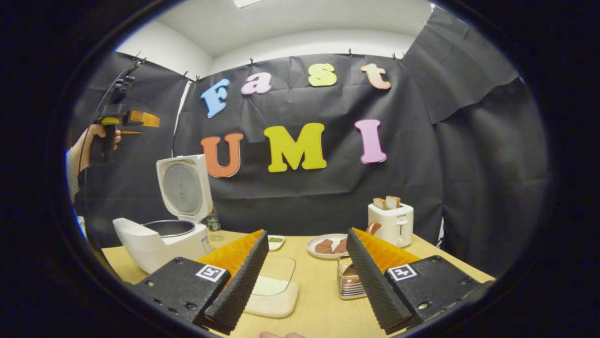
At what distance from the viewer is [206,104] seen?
1031 mm

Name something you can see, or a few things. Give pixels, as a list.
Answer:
- tabletop [318,307]

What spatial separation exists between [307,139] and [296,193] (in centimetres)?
36.7

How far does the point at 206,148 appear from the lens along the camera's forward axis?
3.203 ft

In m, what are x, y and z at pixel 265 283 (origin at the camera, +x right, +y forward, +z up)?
(-0.092, 0.316, -0.336)

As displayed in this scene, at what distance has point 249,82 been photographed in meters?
1.018

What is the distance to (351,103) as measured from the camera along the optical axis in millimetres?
905

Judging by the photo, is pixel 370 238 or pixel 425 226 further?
pixel 425 226

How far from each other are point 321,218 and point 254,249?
2.821 feet

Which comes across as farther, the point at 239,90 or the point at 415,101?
the point at 239,90

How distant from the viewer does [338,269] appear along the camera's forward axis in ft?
0.955

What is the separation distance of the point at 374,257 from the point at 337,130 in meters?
0.913

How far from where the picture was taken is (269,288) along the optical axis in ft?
0.965

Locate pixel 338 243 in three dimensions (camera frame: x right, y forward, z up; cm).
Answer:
(15.1, 57.5, -33.5)

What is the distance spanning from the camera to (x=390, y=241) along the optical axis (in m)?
0.424

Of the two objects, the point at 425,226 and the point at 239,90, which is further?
the point at 239,90

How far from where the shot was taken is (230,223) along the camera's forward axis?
92.3 centimetres

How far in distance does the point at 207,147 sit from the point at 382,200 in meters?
1.073
